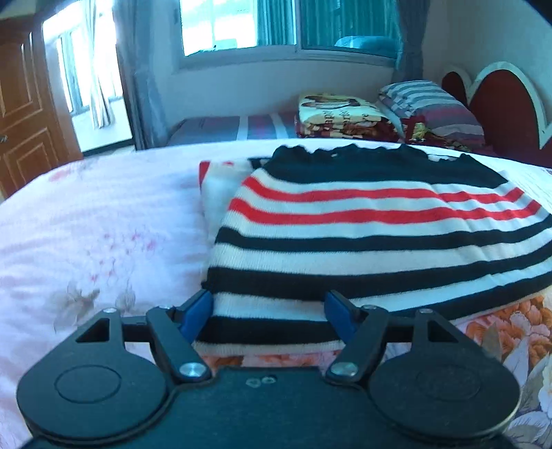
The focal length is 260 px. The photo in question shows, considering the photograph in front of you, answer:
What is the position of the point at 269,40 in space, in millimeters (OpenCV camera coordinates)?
(5, -1385, 1434)

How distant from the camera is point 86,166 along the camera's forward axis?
0.39 meters

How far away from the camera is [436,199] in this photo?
0.736 feet

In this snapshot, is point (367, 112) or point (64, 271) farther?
point (367, 112)

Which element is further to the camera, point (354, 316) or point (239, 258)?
point (239, 258)

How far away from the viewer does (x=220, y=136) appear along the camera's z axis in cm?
125.5

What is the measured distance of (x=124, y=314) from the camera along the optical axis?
159 mm

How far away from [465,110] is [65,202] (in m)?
1.67

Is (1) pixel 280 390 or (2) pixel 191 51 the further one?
(2) pixel 191 51

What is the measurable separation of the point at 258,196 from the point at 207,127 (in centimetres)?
135.8

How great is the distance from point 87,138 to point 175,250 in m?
3.72

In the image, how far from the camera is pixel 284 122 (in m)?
1.39

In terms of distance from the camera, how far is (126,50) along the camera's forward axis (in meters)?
1.10

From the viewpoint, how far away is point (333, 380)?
0.187ft

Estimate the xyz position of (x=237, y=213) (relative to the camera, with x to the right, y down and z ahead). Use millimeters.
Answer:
(-26, -18, 210)

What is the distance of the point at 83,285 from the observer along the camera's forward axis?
17.7cm

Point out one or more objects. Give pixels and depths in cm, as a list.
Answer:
- pillow (428, 103): 104.3 cm
- bedsheet (97, 221): 24.7 cm

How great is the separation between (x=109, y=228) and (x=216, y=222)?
0.12m
